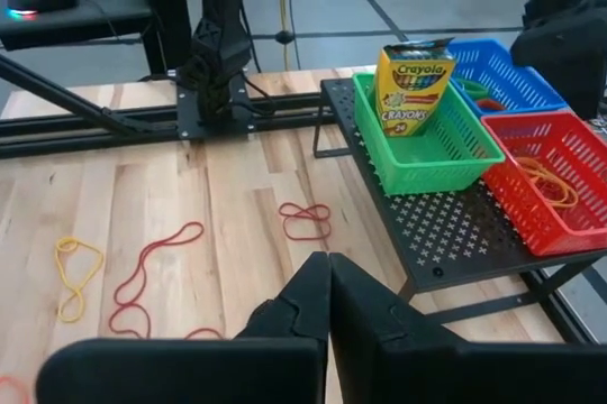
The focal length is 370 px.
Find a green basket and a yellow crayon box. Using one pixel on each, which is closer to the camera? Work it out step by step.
Green basket: at (450, 166), depth ≈ 32.6 cm
Yellow crayon box: at (415, 67), depth ≈ 36.2 cm
Depths: 32.6 < 36.2
Closer: green basket
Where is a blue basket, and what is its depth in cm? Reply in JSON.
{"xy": [517, 85], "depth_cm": 45.2}
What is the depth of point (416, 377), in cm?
4.8
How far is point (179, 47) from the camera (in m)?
0.85
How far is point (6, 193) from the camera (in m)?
0.51
